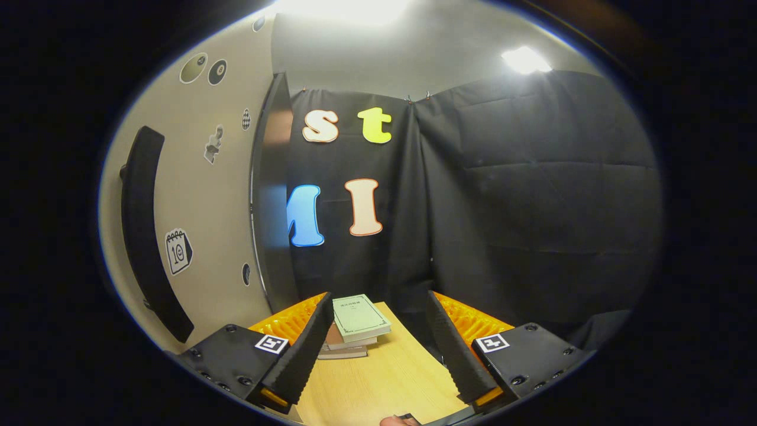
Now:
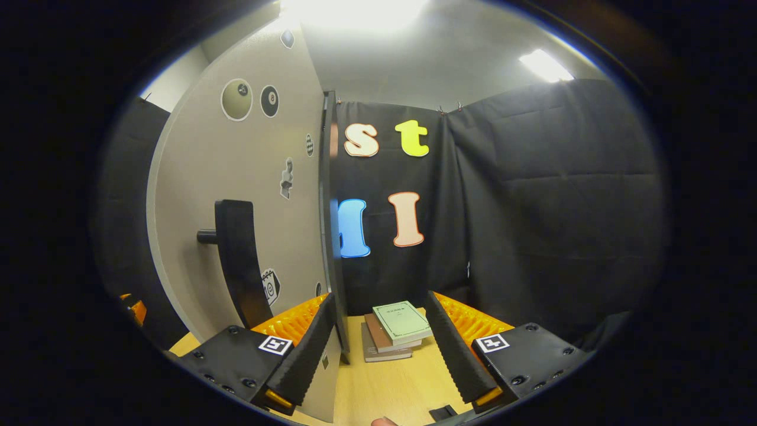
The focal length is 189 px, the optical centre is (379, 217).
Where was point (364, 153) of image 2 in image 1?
[321, 139]
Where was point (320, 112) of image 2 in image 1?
[265, 90]
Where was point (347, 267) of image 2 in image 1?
[298, 257]
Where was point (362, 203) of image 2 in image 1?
[316, 189]
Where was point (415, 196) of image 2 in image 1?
[373, 183]
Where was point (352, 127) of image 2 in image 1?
[312, 113]
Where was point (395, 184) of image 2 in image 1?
[353, 171]
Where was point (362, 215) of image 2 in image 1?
[316, 201]
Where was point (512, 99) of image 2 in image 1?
[483, 87]
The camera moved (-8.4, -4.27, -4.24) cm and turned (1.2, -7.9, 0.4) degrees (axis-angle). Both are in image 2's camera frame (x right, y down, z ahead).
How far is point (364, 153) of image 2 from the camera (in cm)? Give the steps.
Same point in image 1: (321, 139)
Lens distortion: too large to triangulate
Depth ≈ 86.2 cm
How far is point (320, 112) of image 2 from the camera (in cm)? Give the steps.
Same point in image 1: (265, 90)
Lens distortion: too large to triangulate
Depth ≈ 36.1 cm
